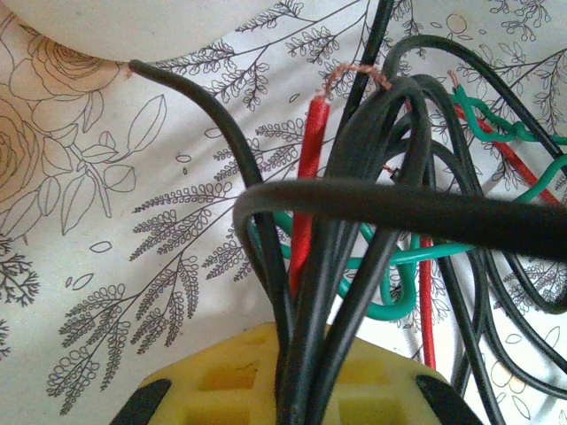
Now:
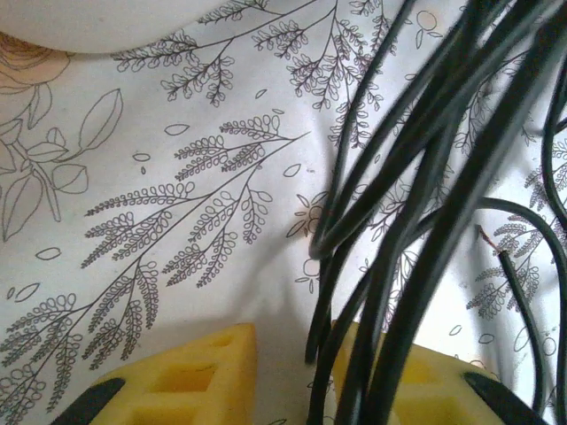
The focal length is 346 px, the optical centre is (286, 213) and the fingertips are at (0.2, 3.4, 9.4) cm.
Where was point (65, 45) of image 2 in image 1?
[116, 56]
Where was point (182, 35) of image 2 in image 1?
[220, 44]
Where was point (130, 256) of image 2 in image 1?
[173, 250]
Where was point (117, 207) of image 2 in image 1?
[161, 205]
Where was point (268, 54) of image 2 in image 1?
[301, 60]
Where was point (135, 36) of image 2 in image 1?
[179, 47]
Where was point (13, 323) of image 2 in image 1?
[71, 309]
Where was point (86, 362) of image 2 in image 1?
[134, 347]
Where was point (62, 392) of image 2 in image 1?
[113, 373]
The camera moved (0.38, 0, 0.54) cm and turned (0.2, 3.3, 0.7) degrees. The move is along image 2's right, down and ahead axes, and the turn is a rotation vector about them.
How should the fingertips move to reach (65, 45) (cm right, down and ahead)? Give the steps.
Same point in image 1: (116, 56)
Lens distortion: small
Without the rotation = (116, 56) rotated by (-0.2, -3.3, -0.7) degrees = (89, 55)
Parallax in x = 89 - 65 = 24 px
Pixels from centre = 89 - 286 = -197 px
Depth = (focal length * move right - pixels from centre * move ahead) / parallax = (346 * 0.38 - (-197) * 0.54) / 24 = (131.48 - (-106.38)) / 24 = 237.86 / 24 = 9.9 cm
Right of the camera = (x - centre x) * depth / focal length = (65 - 286) * 9.9 / 346 = -6.3 cm
Down from the camera = (y - centre y) * depth / focal length = (45 - 213) * 9.9 / 346 = -4.8 cm
Offset = (right, down, depth) - fingertips = (-6.3, -4.8, 9.9) - (0.2, 3.4, 9.4) = (-6.5, -8.2, 0.5) cm
Would closing now pinch that exact spot? no
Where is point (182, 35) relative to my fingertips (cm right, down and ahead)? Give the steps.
Same point in image 1: (220, 44)
Lens distortion: small, but the point shifts too little to triangulate reliably
Estimated depth: about 10.9 cm
Right of the camera = (x - centre x) * depth / focal length = (182 - 286) * 10.9 / 346 = -3.3 cm
Down from the camera = (y - centre y) * depth / focal length = (35 - 213) * 10.9 / 346 = -5.6 cm
Offset = (right, down, depth) - fingertips = (-3.3, -5.6, 10.9) - (0.2, 3.4, 9.4) = (-3.5, -9.0, 1.5) cm
Would closing now pinch that exact spot? no
